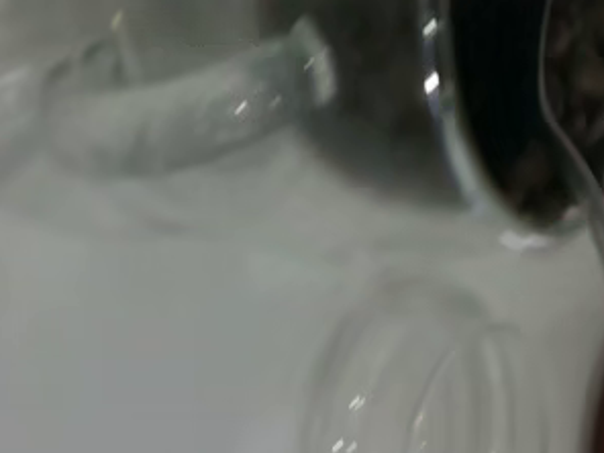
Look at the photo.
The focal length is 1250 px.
distance camera to the beans near (586, 25) = 8.9 inches.
the spot at pixel (156, 58) observed depth = 9.7 inches.
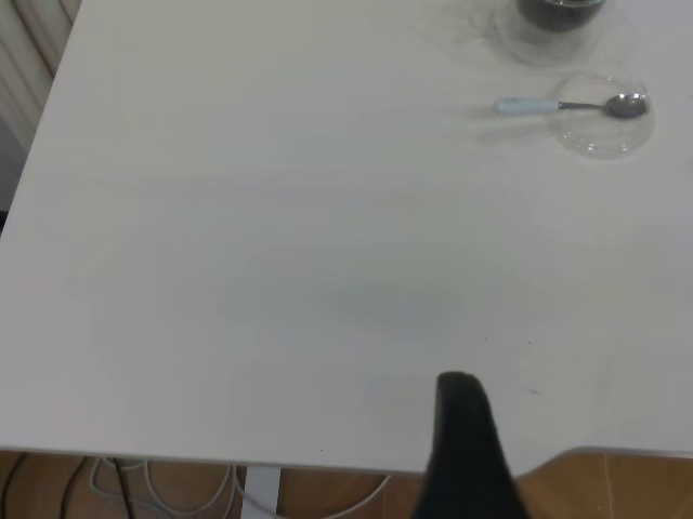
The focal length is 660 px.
distance camera to the spoon near (563, 105) = 22.4 inches.
the spot at pixel (491, 375) observed depth = 18.6 inches.
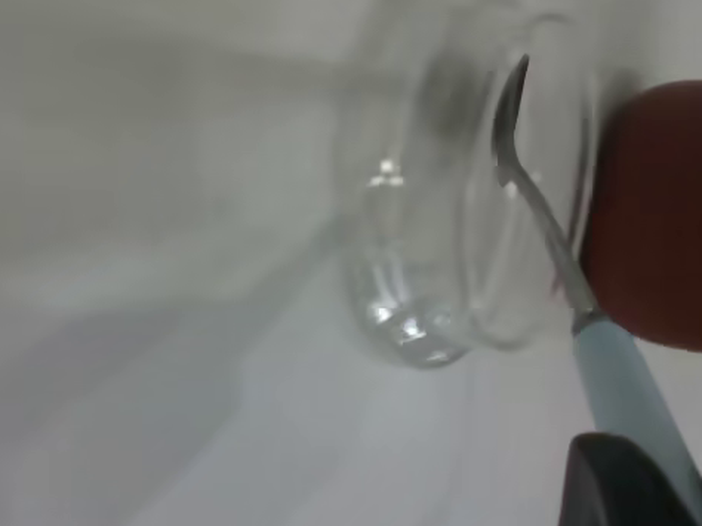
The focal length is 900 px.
distance camera to the spot at pixel (97, 396) = 5.2 inches.
the spot at pixel (470, 331) observed depth = 9.7 inches.
